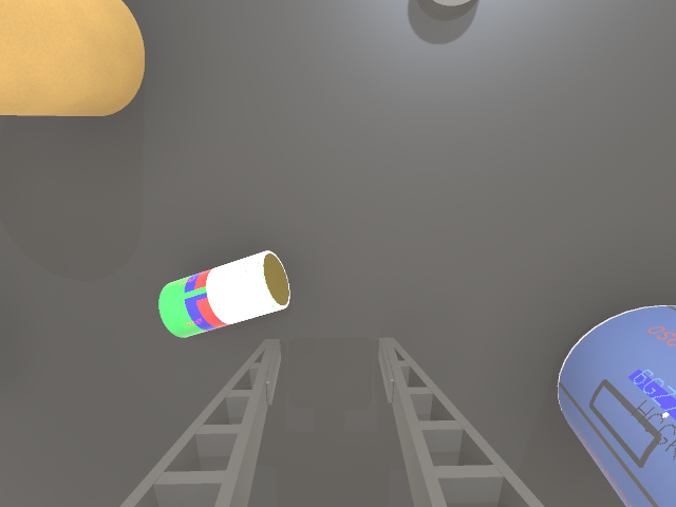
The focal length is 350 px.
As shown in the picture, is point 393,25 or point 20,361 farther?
point 20,361

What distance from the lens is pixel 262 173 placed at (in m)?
0.154

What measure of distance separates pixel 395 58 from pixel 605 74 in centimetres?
7.7

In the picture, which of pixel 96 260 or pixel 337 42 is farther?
pixel 96 260

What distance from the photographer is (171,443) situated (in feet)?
0.657

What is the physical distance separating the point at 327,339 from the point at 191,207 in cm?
8.9

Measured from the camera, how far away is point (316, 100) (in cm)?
14.4

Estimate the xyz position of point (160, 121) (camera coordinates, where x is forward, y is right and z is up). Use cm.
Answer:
(15.4, -7.8, 5.8)

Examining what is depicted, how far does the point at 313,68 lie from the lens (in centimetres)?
14.1

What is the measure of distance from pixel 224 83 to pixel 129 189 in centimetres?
6.7

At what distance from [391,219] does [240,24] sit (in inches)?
3.89

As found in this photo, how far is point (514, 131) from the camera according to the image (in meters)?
0.137

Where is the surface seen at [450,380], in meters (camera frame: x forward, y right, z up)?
(0.168, 0.054, -0.061)

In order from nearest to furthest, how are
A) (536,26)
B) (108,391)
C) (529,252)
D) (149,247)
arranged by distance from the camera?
1. (536,26)
2. (529,252)
3. (149,247)
4. (108,391)

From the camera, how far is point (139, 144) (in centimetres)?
15.8

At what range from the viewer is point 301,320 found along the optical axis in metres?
0.170

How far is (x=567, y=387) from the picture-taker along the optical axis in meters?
0.149
